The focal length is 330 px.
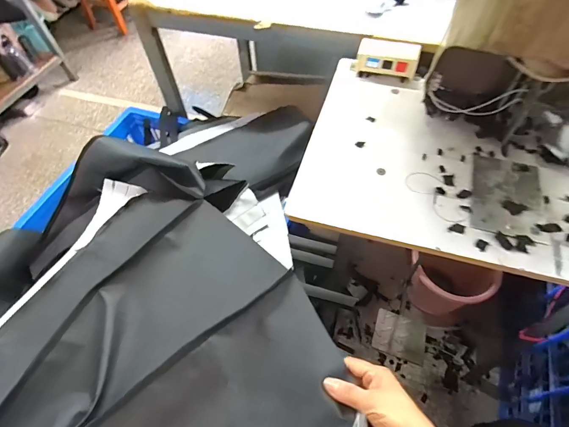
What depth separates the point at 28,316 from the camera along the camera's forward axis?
23.33 inches

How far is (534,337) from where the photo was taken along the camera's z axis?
0.679 m

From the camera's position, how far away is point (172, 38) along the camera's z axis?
1836mm

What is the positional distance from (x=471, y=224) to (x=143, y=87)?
1.808m

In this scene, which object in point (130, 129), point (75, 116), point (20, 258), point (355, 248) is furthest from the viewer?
point (75, 116)

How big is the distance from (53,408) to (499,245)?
66.1cm

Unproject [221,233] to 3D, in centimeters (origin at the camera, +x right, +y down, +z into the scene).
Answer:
(-11.2, 3.6, 59.0)

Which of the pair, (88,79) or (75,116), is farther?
(88,79)

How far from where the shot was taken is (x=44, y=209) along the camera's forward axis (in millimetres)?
831

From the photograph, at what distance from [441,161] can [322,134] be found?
0.193 meters

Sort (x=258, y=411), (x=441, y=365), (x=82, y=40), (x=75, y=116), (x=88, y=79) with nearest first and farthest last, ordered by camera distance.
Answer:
1. (x=258, y=411)
2. (x=441, y=365)
3. (x=75, y=116)
4. (x=88, y=79)
5. (x=82, y=40)

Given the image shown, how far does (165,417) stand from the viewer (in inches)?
17.25

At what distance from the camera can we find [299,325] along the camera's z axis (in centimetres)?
45.6

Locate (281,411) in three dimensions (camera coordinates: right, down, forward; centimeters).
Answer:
(-0.3, 25.0, 42.0)

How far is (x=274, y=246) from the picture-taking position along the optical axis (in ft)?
2.405

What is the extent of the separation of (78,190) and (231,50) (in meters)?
1.470

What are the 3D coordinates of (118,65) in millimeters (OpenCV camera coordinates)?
(-924, -822, 1850)

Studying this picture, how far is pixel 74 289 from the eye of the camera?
61.8 centimetres

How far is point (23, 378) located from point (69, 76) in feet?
5.789

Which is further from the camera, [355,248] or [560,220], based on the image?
[355,248]

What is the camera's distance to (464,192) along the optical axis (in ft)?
1.564

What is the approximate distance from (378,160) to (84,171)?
2.048 ft

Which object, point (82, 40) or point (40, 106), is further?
point (82, 40)
